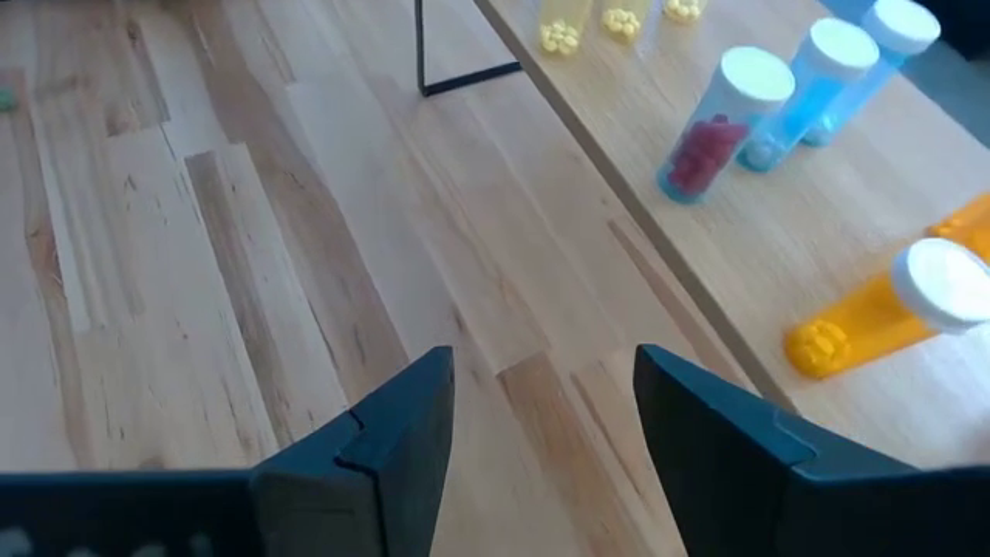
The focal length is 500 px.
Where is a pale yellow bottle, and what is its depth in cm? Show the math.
Location: (562, 44)
Opposite edges: (540, 27), (583, 27)
Size in the image = 583 − 540 = 43 px
True size ≈ 2.2 cm
Distance = focal length × true size ÷ size in the image = 500 × 2.2 ÷ 43 = 25.6 cm
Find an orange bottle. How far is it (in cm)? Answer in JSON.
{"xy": [925, 300], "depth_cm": 13.4}
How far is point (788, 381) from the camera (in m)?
0.184
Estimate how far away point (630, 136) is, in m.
0.233
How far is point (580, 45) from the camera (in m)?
0.259
